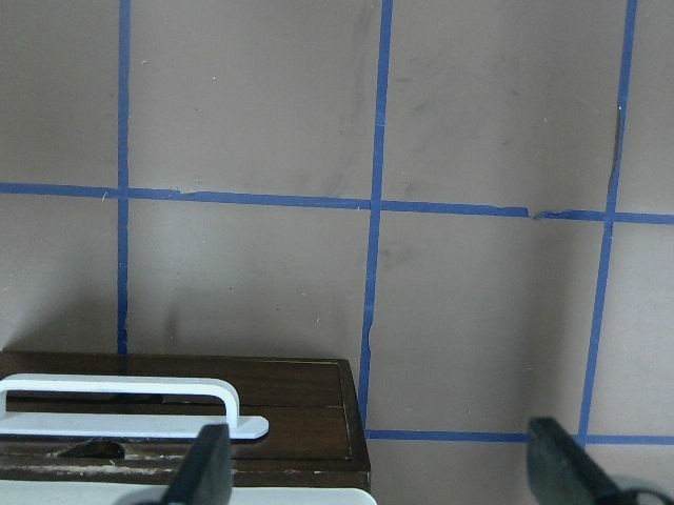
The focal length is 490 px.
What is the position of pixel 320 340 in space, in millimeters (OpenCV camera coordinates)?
(-23, 93, 496)

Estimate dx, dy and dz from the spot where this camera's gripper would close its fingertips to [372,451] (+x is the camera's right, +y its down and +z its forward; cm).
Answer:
(2.0, 15.4, 35.4)

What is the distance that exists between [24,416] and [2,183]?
0.797 feet

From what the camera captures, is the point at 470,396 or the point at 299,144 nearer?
the point at 299,144

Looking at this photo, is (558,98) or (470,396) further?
(470,396)

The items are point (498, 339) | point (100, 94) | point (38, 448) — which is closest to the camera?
point (38, 448)

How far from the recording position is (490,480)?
52.3cm

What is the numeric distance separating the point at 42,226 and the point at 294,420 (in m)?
0.31

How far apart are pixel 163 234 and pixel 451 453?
0.38 m

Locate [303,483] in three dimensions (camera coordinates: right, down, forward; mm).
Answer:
(-24, 142, 294)

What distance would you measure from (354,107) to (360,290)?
18.0 centimetres

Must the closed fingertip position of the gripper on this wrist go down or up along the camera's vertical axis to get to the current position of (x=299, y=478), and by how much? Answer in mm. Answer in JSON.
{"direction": "down", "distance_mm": 79}

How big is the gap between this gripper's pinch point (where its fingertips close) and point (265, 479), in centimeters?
16.6

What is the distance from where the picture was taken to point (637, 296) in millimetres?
507

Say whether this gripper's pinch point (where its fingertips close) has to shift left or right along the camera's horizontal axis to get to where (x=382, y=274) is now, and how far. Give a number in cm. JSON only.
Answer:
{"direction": "right", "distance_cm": 2.9}

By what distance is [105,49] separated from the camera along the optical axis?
0.45 meters

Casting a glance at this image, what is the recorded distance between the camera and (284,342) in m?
0.49

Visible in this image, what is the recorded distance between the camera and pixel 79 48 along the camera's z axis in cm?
45.1

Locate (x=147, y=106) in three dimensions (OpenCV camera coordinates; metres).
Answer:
(-0.185, -0.135, 0.460)

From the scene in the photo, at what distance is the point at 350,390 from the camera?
0.42 meters

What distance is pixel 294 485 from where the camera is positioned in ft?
0.96

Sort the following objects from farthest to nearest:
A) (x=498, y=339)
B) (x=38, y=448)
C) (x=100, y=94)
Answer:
(x=498, y=339)
(x=100, y=94)
(x=38, y=448)

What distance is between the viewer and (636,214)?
1.630 feet

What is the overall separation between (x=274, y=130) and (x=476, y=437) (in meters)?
0.38

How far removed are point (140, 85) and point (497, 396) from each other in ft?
1.55

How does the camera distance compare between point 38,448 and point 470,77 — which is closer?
point 38,448

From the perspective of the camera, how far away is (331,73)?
46.5 centimetres
